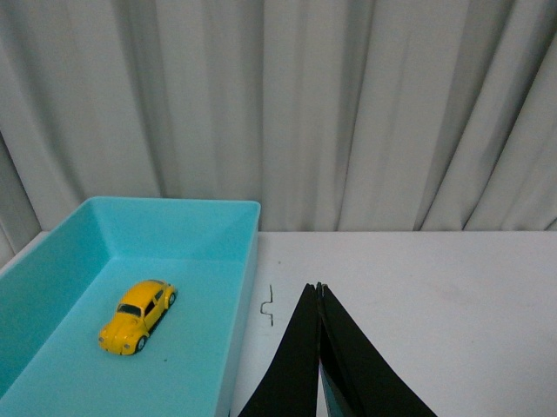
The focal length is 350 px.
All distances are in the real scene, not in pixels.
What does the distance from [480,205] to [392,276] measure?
0.677 ft

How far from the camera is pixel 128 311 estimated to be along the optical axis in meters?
0.386

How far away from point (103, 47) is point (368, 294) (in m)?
0.461

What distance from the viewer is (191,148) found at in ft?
1.619

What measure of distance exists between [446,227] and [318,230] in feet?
0.723

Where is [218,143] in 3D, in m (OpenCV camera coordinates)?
(-0.084, -0.099, 0.492)

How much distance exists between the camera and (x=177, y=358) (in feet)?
1.234

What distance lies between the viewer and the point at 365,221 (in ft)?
1.908

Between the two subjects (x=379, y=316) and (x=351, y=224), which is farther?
(x=351, y=224)

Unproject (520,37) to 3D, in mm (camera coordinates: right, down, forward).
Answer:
(293, -213, 417)

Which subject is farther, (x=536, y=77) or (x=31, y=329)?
(x=536, y=77)

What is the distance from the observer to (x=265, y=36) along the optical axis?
1.351 ft

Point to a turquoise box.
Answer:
[221,217]

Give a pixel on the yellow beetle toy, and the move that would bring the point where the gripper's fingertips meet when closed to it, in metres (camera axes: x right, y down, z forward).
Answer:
(137, 314), offset (-0.164, 0.090, 0.281)

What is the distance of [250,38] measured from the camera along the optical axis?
0.426 m

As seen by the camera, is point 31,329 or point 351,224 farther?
point 351,224

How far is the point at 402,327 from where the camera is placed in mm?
427

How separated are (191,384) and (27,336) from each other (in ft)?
0.618

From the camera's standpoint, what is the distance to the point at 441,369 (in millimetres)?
378
